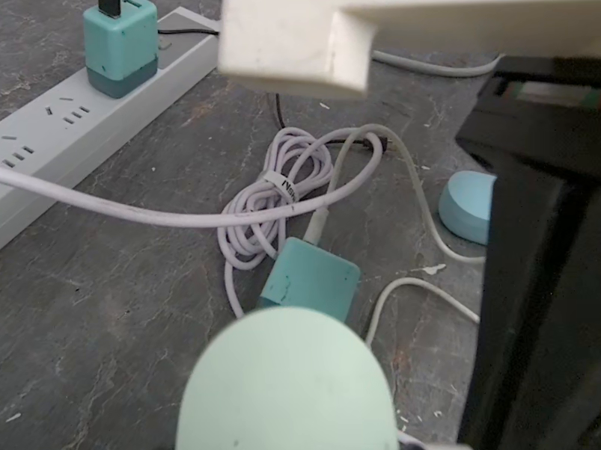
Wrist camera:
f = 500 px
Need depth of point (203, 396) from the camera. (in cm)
8.7 cm
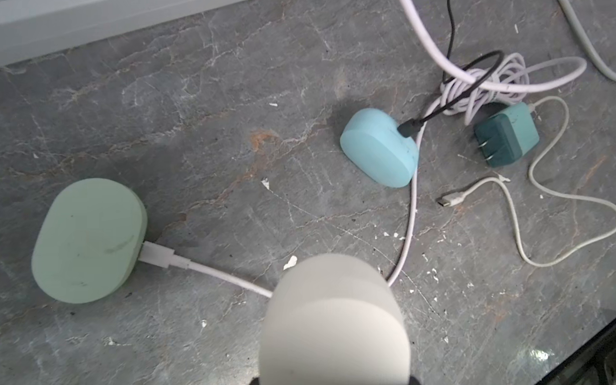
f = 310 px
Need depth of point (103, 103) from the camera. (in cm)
19.1 cm
